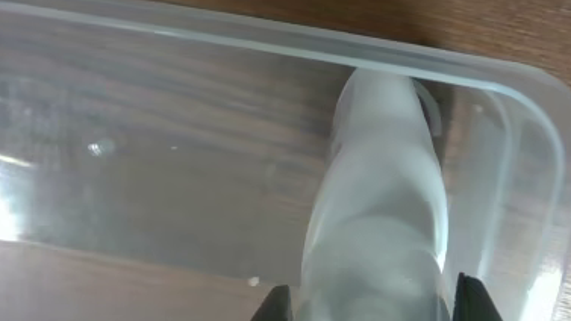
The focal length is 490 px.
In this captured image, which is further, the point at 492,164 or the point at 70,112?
the point at 70,112

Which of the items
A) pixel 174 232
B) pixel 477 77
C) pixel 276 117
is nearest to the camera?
pixel 477 77

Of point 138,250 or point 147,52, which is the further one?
point 138,250

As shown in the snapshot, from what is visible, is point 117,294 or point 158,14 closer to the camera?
point 158,14

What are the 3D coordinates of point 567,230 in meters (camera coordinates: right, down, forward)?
(0.122, 0.031, 0.201)

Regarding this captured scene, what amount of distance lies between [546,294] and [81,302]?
0.219m

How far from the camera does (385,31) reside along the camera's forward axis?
0.628 feet

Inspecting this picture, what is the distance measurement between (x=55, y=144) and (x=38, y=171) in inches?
0.65

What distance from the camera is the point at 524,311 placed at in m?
0.215

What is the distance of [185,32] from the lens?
0.206 m

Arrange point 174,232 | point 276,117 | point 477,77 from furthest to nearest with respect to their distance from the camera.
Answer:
point 174,232 > point 276,117 > point 477,77

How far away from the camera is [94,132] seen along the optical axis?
8.91 inches

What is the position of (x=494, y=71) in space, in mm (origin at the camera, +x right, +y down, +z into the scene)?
(84, -36, 188)

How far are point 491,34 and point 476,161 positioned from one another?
0.173 ft

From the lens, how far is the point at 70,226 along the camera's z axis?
24.3cm

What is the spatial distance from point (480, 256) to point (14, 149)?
21.5cm

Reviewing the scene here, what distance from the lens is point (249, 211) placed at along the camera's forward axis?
0.737 feet

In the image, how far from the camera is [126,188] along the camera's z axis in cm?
23.2

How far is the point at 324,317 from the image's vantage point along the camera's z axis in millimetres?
79

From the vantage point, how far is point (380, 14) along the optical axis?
19.0 cm

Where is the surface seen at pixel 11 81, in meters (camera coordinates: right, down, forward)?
(-0.118, -0.035, 0.226)

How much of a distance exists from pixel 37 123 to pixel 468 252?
0.654ft

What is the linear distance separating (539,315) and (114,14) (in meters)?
0.228
